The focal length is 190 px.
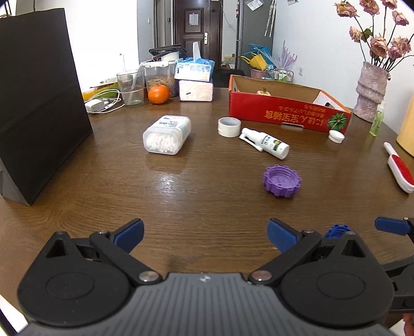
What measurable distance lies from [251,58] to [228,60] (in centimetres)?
170.8

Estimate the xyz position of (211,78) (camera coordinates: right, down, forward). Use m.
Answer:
(0.015, -0.278, 0.526)

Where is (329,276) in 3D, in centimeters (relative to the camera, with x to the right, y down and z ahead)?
(4.4, 3.7, 5.1)

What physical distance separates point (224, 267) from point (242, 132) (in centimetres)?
26.2

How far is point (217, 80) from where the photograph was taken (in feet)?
5.56

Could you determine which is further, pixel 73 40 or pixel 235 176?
pixel 73 40

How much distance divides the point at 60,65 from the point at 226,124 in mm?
373

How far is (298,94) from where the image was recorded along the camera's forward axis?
1.873 feet

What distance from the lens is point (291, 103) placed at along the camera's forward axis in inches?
15.47

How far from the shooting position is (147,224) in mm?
215

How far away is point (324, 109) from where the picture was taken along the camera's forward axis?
0.38 metres

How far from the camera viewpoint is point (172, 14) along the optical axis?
11.038 feet

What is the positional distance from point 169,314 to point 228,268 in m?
0.15

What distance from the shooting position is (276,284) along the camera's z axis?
0.06 m

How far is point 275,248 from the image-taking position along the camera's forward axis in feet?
0.63

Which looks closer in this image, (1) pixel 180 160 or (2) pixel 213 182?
(2) pixel 213 182

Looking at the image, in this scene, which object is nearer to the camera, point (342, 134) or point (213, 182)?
point (213, 182)
